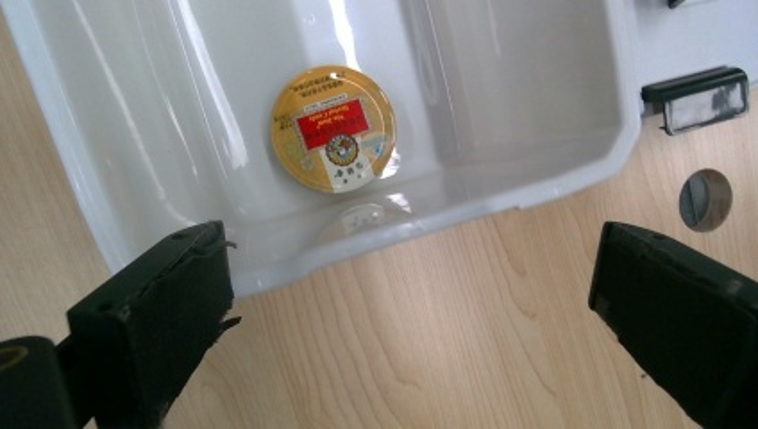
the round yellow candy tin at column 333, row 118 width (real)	6.7cm
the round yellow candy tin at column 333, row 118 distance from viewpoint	21.3cm
